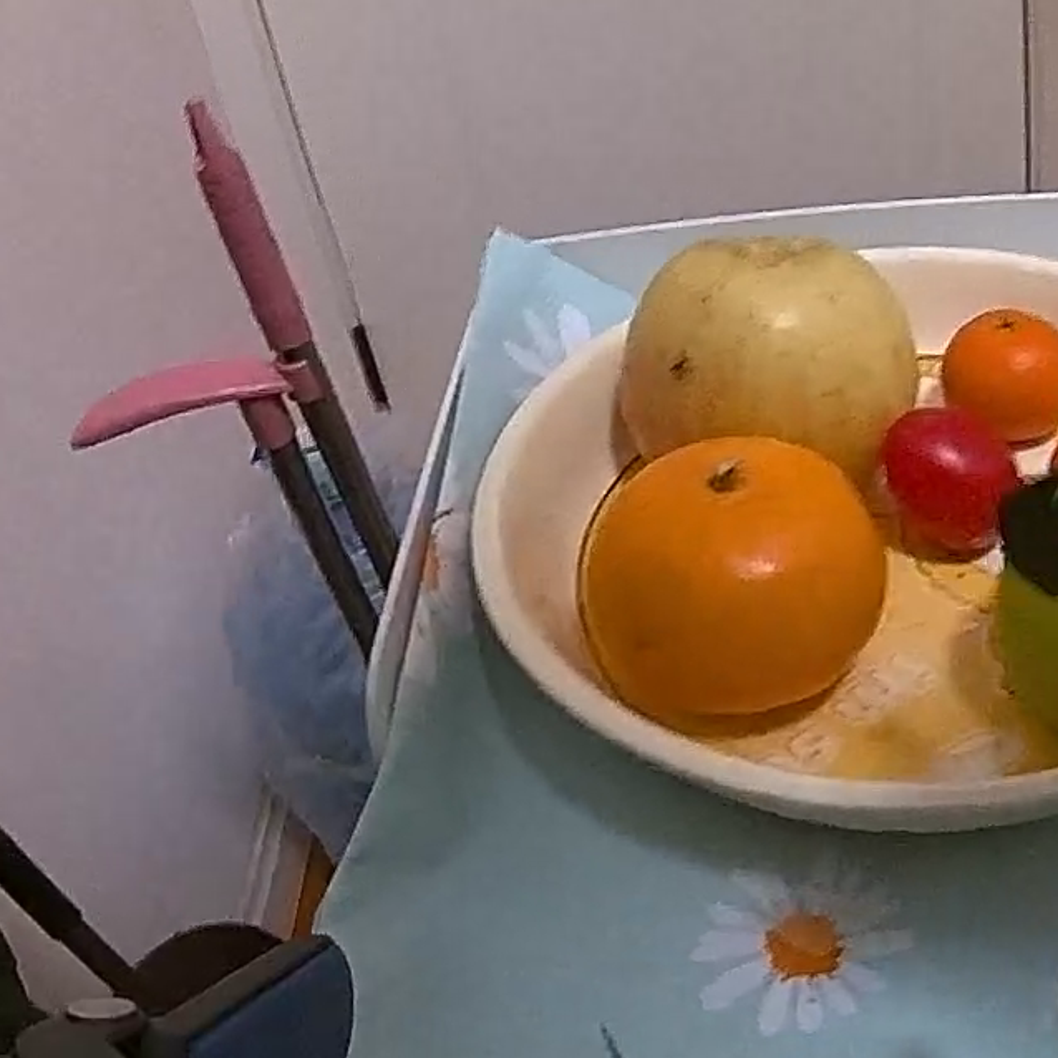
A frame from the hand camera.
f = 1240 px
- How wide must the gripper open to fit around the orange located at (737, 571)?
- 6.3 cm
- Length of the straight line joining the orange located at (737, 571) and the small red fruit located at (949, 473)?
- 6.9 cm
- What is the distance between the camera and the orange located at (737, 571)?
- 23.6 cm
- What is the depth value of the small red fruit located at (949, 473)?
- 27.7 cm
